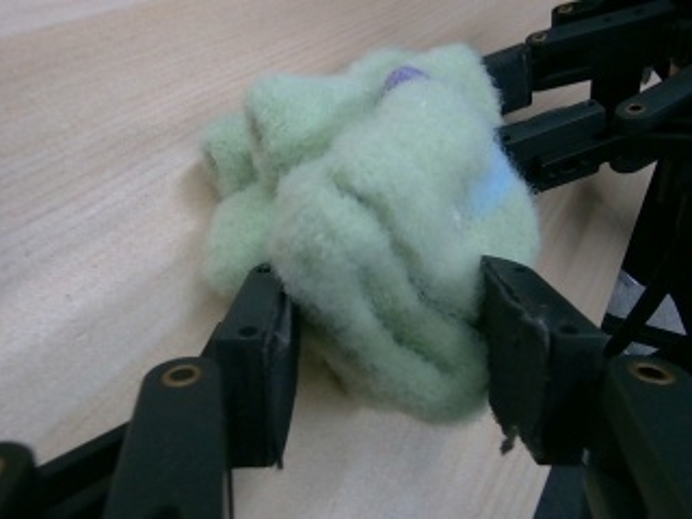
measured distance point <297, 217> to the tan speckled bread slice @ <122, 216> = Not visible
